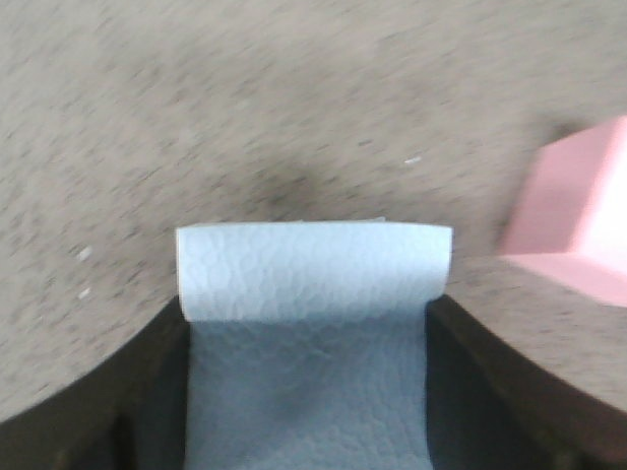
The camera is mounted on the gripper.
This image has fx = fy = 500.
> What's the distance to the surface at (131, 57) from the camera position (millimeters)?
Approx. 237 mm.
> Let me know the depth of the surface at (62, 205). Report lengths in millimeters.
Approx. 230 mm.
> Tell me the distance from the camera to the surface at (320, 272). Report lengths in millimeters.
Approx. 103 mm.
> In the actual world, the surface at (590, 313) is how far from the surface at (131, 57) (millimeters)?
Approx. 257 mm.
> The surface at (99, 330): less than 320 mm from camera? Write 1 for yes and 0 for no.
1
